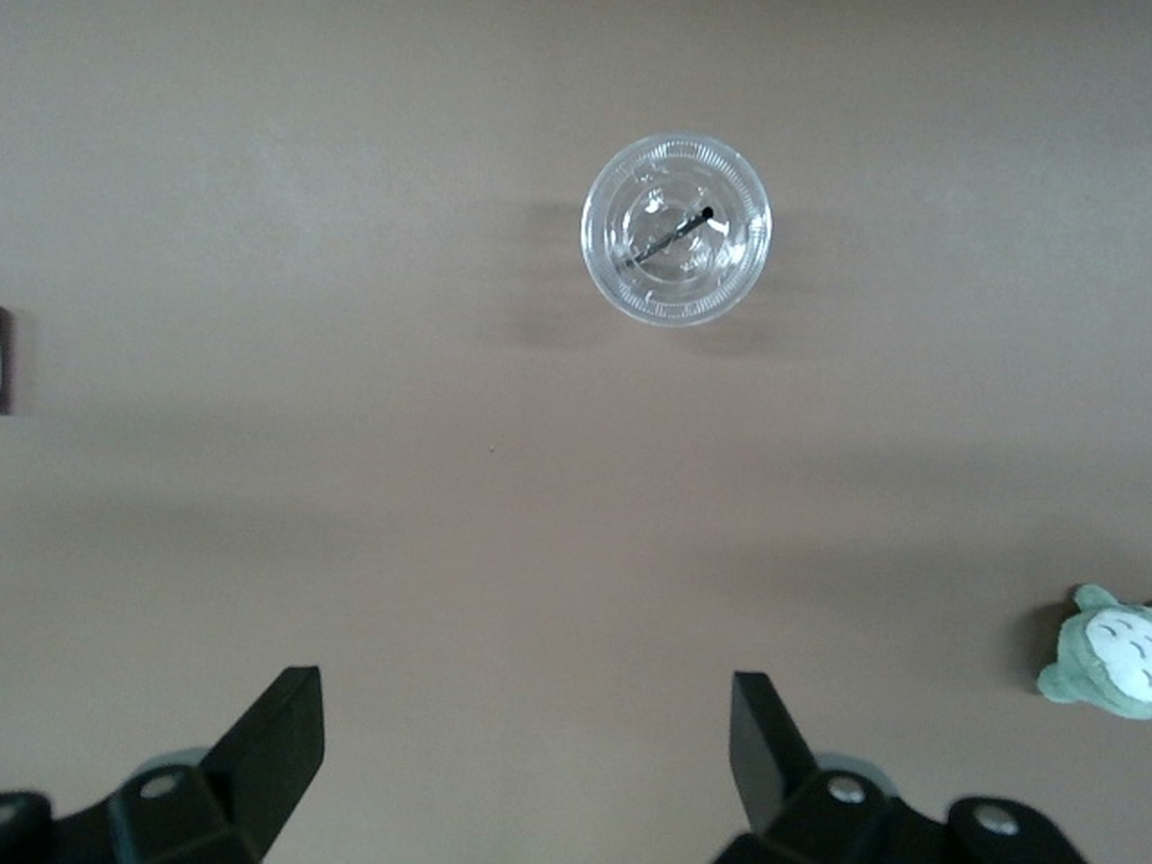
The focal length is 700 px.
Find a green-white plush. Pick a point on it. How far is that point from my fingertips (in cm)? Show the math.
Where the fingertips would meet: at (534, 688), depth ≈ 16.4 cm
Green-white plush: at (1107, 650), depth ≈ 48.1 cm
Ahead = object depth − fingertip depth = 48.1 − 16.4 = 31.7 cm
Right of the fingertips ≈ 37.8 cm
Down from the fingertips ≈ 9.1 cm
Total distance = √(ahead² + right² + down²) = √(31.7² + 37.8² + 9.1²) = 50.2 cm
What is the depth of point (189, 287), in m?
0.529
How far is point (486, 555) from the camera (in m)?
0.555
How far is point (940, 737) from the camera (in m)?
0.559
